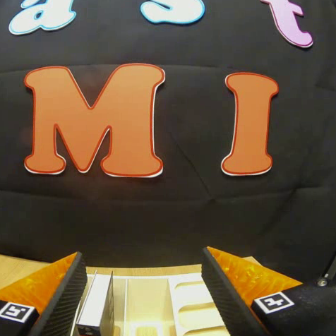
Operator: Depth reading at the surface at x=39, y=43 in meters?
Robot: 0.435
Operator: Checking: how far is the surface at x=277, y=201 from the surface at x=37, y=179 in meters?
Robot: 0.659
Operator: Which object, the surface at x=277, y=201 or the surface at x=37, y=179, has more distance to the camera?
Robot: surface at x=277, y=201
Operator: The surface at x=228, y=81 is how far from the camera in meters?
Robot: 0.497
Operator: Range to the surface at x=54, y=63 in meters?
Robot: 0.449
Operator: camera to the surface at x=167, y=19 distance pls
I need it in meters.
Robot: 0.460
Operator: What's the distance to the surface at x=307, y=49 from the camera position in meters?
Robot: 0.506
